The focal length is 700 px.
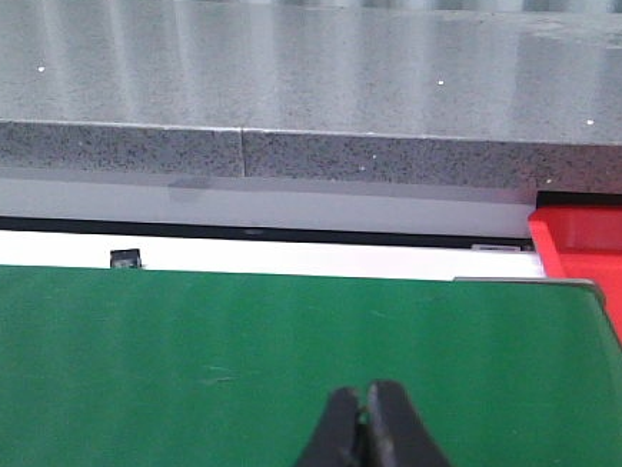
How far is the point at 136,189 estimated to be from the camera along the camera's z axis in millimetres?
579

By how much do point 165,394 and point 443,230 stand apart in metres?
0.320

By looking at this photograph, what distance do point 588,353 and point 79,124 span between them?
0.399 meters

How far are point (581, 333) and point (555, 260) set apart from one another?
0.146 m

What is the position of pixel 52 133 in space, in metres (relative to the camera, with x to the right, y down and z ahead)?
(-0.193, -0.075, 0.548)

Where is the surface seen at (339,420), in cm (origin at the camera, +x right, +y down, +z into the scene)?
(0.4, 2.6, 9.8)

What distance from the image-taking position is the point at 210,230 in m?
0.590

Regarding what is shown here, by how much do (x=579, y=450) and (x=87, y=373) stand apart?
205mm

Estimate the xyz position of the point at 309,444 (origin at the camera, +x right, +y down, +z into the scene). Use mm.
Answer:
(0, 28, 92)

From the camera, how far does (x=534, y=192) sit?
0.524 meters

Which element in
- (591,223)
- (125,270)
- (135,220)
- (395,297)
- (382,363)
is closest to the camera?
(382,363)

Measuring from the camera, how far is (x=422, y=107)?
570 mm

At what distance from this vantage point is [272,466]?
10.16 inches

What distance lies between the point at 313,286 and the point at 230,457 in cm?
12.6

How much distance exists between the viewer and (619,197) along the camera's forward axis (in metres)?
0.519

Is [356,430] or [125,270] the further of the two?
[125,270]

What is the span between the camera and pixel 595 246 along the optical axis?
530 mm

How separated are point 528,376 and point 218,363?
0.136 meters

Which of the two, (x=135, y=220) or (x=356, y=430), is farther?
(x=135, y=220)

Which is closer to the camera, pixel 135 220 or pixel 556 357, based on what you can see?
pixel 556 357

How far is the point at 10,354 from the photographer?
0.325m

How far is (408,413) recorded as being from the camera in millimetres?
100

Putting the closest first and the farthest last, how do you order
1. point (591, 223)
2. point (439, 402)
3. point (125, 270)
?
point (439, 402)
point (125, 270)
point (591, 223)
